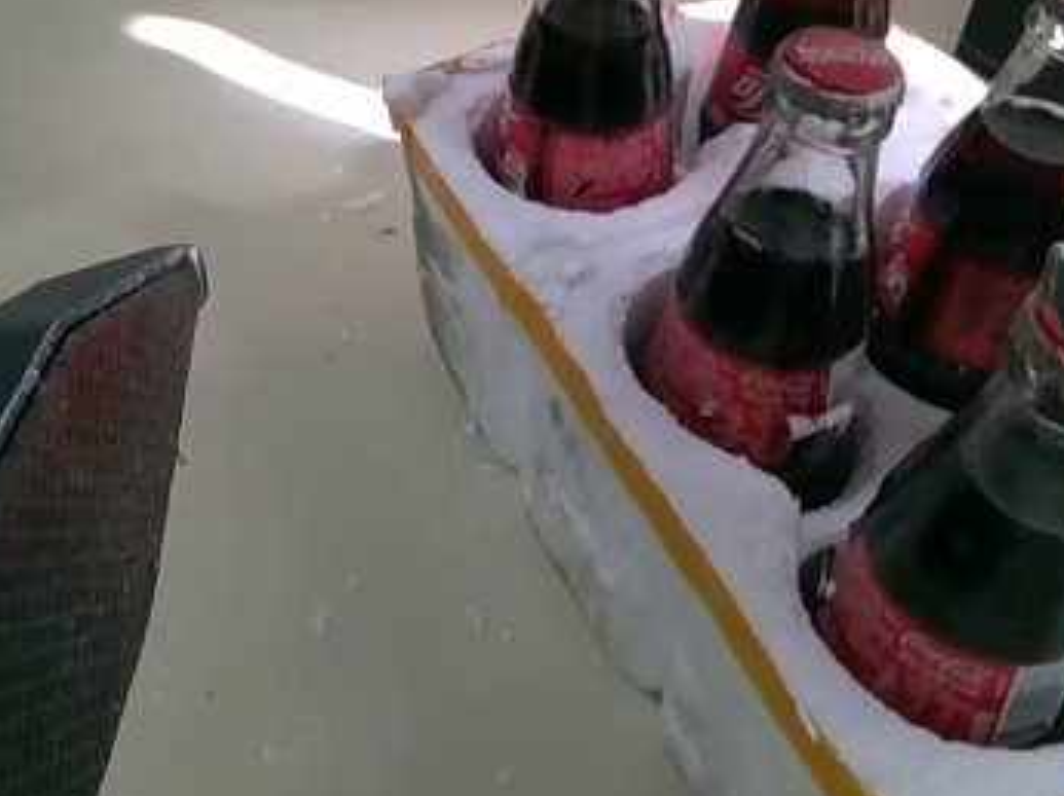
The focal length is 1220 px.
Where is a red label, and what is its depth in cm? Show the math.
Pixel: (744, 405)
Opposite edges: (649, 350), (809, 421)
Apparent span = sqrt((809 - 649)^2 + (421 - 350)^2) = 175 px
True span: about 4.1 cm
Distance from the camera = focal length * true span / apparent span = 1220 * 4.1 / 175 = 28.6 cm
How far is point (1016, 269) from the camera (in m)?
0.293
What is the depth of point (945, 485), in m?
0.224
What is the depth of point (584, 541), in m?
0.327
